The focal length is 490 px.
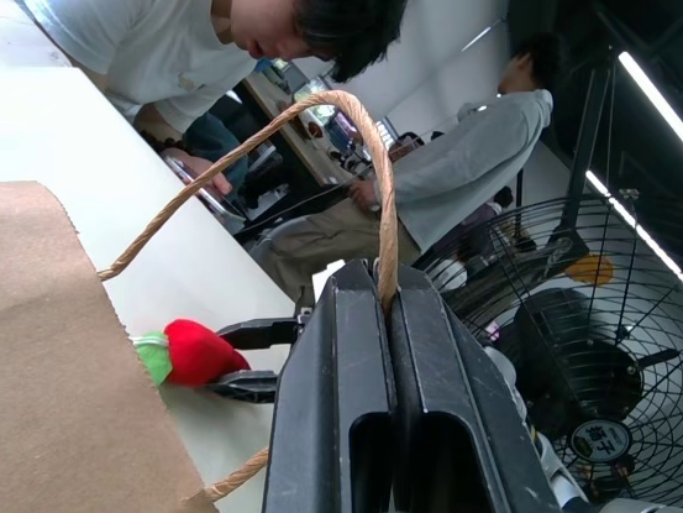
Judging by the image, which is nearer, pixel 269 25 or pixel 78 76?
pixel 78 76

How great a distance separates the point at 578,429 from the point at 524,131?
3.115 ft

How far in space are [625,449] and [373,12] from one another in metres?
0.635

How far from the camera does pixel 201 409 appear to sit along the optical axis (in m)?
0.350

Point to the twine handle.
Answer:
[384, 182]

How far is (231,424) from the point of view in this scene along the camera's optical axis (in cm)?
36.6

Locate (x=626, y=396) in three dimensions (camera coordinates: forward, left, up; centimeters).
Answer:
(58.1, -33.7, -16.5)

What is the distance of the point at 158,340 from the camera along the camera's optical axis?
324 mm

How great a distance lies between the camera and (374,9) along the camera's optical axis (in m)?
0.674

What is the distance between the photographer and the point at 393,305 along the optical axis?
0.251 ft

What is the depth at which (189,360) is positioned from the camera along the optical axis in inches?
12.88

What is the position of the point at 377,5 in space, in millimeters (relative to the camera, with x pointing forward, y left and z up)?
(674, -50, 349)

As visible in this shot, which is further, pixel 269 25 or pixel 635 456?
pixel 269 25

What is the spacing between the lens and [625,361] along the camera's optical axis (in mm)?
600

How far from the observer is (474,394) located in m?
0.064

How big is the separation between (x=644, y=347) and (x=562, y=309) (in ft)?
0.343

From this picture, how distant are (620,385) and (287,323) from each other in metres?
0.434

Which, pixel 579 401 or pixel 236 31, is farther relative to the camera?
pixel 236 31
